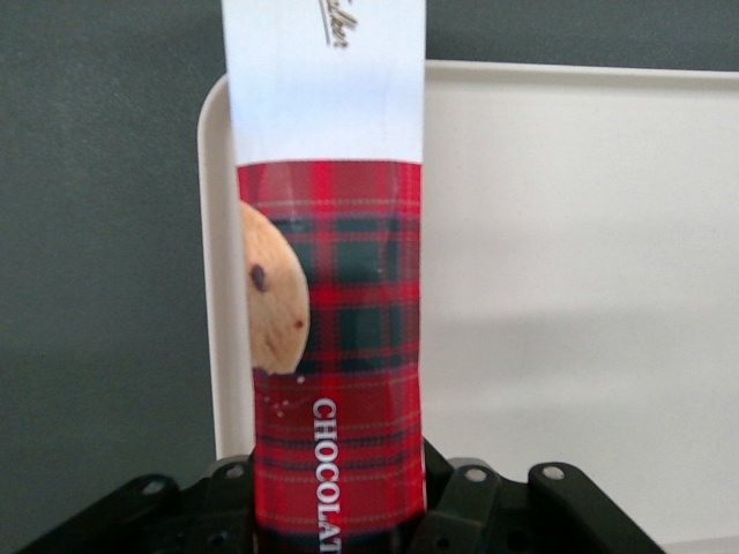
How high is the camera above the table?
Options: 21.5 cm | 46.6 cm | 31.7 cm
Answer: 21.5 cm
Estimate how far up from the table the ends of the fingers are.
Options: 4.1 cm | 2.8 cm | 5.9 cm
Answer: 5.9 cm
